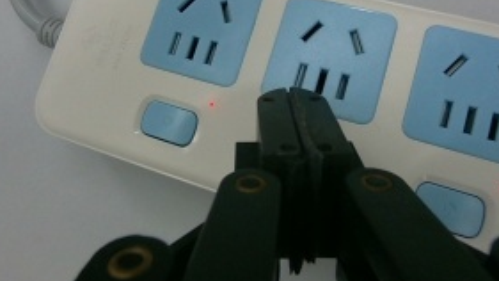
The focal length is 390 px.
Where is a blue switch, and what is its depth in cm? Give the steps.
Pixel: (169, 121)
Opposite edges: (164, 138), (175, 106)
Apparent size = sqrt((175 - 164)^2 + (138 - 106)^2) = 34 px
Real size: about 1.0 cm
Depth = focal length * real size / apparent size = 390 * 1.0 / 34 = 11.5 cm
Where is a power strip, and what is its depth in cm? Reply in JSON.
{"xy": [467, 112], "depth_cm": 10.6}
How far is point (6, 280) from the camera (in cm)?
15.1
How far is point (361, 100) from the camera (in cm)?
11.2
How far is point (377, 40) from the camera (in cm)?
11.4
